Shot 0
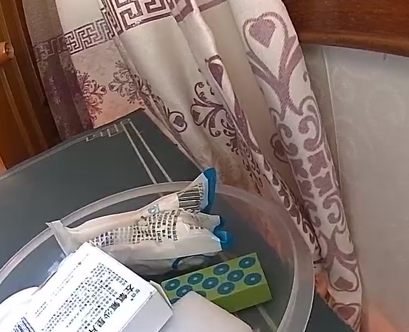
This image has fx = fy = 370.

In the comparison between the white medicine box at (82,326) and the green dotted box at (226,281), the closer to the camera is the white medicine box.
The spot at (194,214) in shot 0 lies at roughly 23.3cm from the camera.
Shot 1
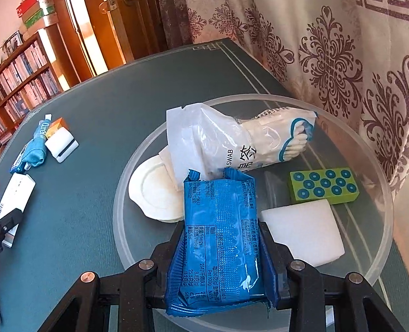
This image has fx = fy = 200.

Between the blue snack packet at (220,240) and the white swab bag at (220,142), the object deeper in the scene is the white swab bag.
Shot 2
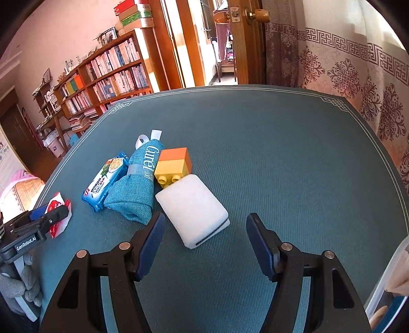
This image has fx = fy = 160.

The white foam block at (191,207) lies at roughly 13.1cm from the camera.
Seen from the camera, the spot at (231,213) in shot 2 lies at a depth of 15.2cm.
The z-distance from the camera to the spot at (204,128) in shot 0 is 34.4cm.
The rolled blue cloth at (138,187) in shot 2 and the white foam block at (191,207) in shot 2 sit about 5.8cm from each other.
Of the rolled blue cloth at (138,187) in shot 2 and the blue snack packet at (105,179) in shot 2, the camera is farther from the blue snack packet.
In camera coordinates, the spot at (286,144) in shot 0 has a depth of 16.3cm.
